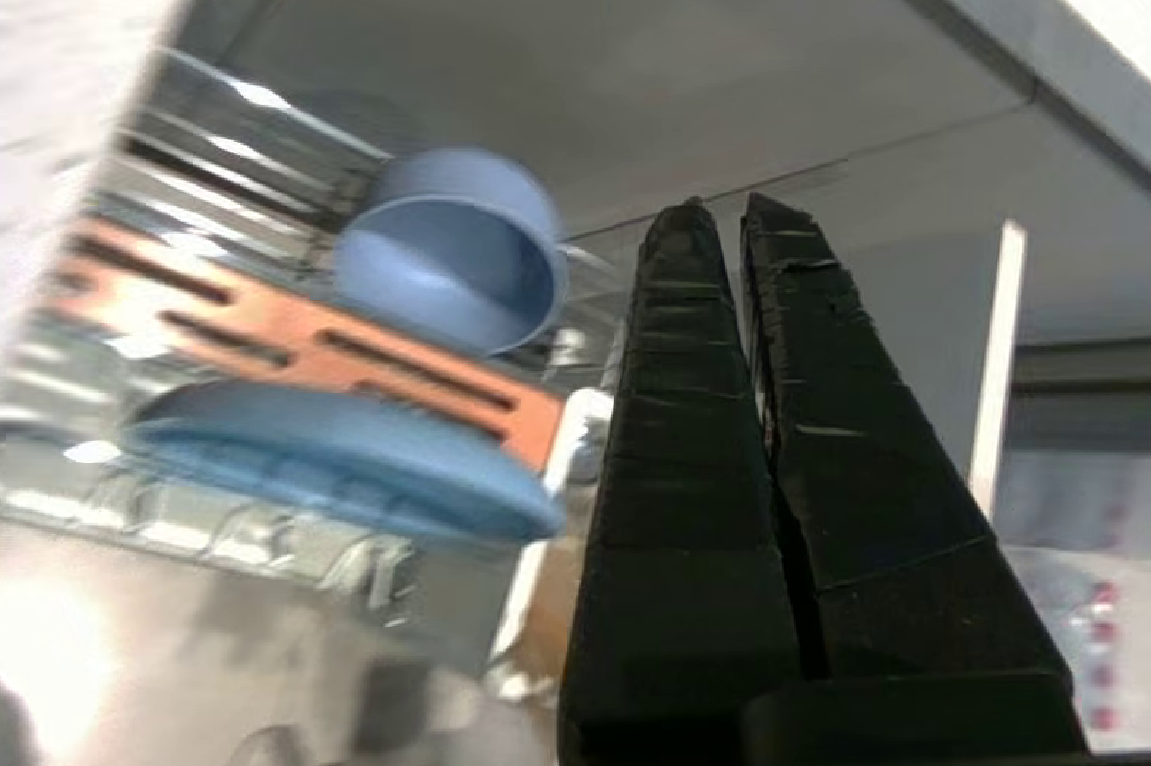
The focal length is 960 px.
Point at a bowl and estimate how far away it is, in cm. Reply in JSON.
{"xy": [449, 244], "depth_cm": 47.4}
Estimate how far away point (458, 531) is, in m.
0.458
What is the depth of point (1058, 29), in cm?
38.0
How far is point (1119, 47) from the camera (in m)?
0.382
